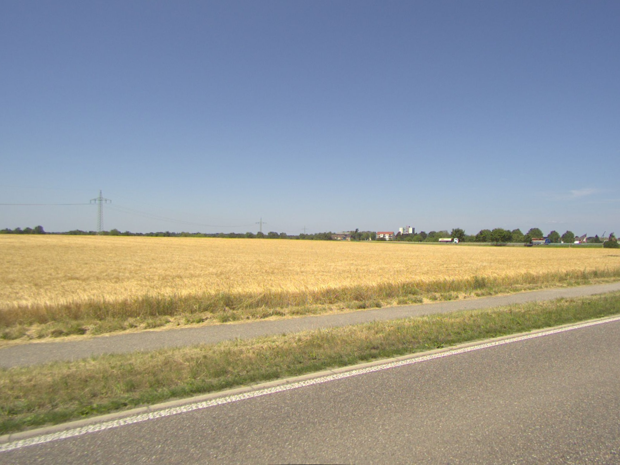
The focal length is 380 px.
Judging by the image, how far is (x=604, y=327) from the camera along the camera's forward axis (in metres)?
6.52

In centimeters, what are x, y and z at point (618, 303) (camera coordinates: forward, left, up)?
(891, -727, -161)

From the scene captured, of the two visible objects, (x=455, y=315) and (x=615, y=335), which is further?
(x=455, y=315)

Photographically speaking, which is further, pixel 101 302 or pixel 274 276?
pixel 274 276

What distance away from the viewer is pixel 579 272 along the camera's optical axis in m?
21.7

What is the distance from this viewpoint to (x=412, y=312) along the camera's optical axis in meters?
9.28

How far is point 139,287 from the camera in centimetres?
1051

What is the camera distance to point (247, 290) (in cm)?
1162

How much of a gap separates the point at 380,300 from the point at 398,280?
8.04ft

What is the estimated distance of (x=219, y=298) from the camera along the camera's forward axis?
430 inches

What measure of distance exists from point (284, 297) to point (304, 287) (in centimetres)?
76

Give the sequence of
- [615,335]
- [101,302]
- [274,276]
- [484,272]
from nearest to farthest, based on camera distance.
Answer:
[615,335], [101,302], [274,276], [484,272]

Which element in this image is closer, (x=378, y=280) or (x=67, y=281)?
(x=67, y=281)

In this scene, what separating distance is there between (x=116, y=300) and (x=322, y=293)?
20.6ft

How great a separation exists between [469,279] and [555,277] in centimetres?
549

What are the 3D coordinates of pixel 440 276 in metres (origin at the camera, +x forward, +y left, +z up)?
(15.80, -5.41, -1.76)

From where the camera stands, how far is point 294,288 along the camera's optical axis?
12.6 meters

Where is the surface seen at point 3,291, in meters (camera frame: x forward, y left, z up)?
(9.92, 7.92, -1.46)

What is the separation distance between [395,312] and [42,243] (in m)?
49.6

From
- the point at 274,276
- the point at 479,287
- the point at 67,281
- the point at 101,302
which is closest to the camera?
the point at 101,302

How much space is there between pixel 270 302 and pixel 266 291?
369 millimetres

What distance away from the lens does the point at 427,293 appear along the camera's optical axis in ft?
44.6

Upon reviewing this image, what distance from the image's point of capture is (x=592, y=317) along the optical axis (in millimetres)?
7443
